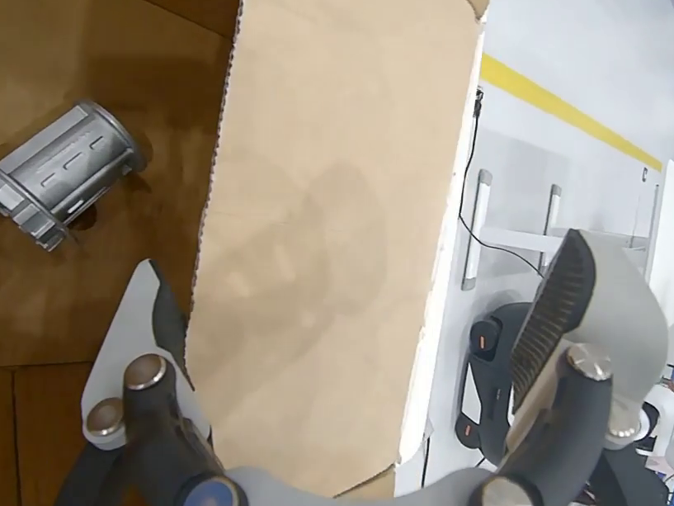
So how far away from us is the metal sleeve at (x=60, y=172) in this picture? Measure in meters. 0.188
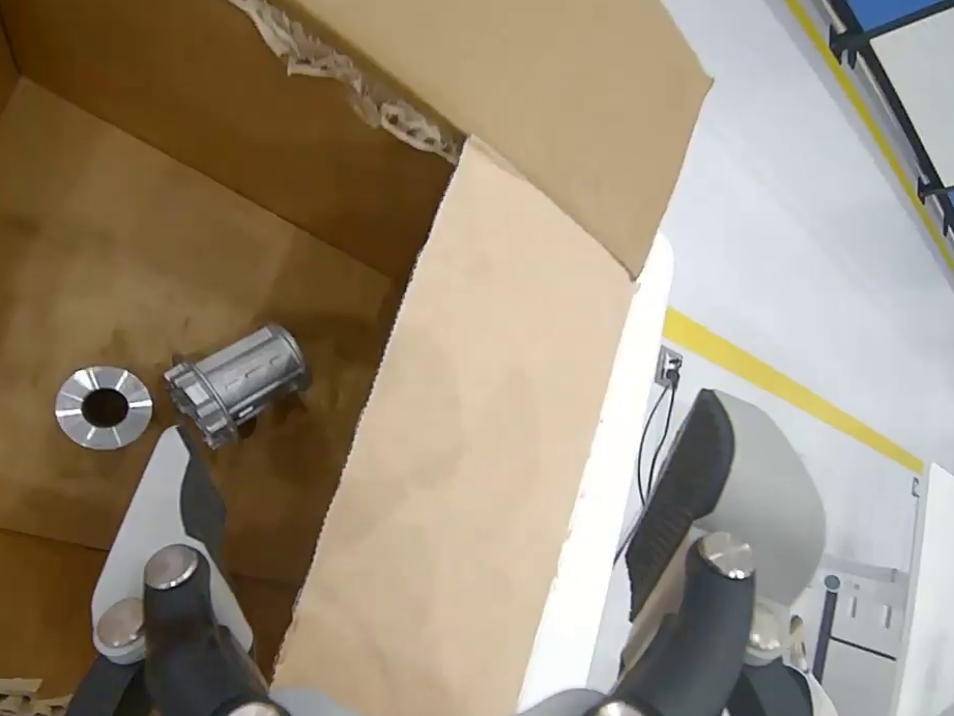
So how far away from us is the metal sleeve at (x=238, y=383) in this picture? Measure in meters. 0.269
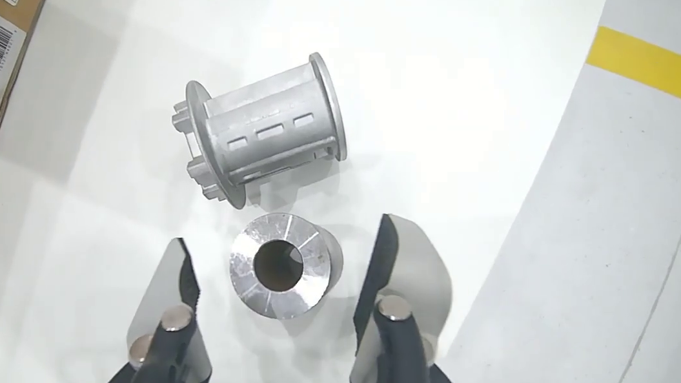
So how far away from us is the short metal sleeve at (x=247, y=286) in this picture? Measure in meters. 0.121
